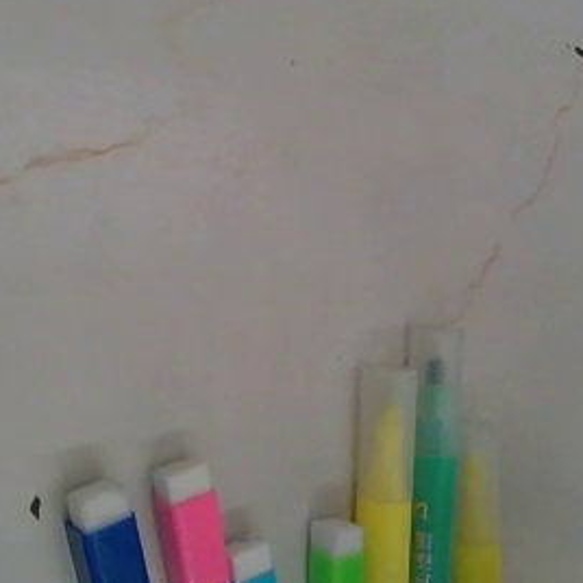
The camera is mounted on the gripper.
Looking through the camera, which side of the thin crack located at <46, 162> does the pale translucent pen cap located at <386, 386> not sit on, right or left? left
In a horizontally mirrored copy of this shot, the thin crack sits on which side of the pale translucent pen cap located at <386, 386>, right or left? right
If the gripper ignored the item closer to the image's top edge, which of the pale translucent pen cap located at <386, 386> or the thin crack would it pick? the pale translucent pen cap
